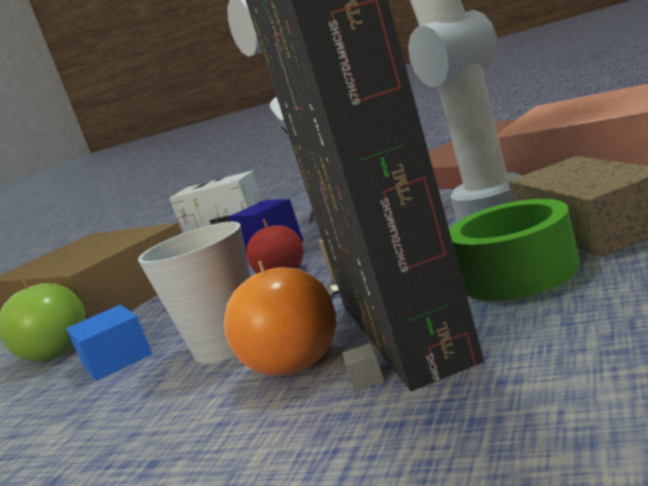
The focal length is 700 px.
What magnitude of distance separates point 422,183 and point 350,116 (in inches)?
2.37

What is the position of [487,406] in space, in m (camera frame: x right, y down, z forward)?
(0.095, 0.095, 0.405)

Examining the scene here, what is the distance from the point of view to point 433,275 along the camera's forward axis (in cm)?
43.5

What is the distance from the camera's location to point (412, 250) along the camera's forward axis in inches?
16.86

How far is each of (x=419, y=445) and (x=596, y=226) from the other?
0.262m

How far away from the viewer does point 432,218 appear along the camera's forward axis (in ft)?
1.400

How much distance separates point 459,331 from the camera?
0.446 meters

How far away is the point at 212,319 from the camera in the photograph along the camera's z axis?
58.3cm

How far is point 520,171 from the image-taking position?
0.780 m

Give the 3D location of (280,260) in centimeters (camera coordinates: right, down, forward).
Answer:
(-4.6, 1.9, 74.2)

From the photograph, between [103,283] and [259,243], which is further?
[103,283]

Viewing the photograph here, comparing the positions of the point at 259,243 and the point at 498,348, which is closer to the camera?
the point at 498,348

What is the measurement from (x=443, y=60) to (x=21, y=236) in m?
1.398

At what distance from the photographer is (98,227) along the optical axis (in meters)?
1.540

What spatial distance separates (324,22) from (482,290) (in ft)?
0.837

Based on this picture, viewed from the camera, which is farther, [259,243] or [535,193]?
[259,243]

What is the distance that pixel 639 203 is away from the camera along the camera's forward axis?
1.822ft

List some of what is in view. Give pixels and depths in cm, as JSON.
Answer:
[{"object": "cube", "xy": [363, 366], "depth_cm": 46.9}, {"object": "box", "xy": [608, 128], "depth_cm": 70.7}, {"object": "cup", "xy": [200, 283], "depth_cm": 57.0}, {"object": "block", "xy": [109, 341], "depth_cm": 64.7}]
